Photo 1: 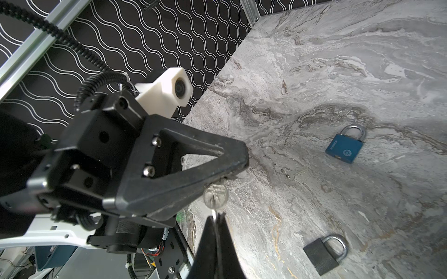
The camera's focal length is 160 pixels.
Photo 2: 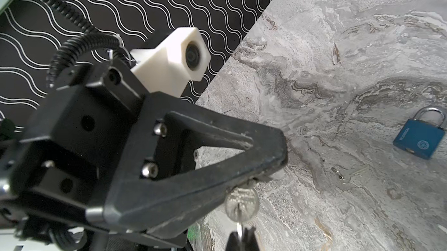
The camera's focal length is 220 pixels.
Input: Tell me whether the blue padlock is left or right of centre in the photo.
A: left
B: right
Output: B
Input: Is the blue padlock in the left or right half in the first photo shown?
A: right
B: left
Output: A
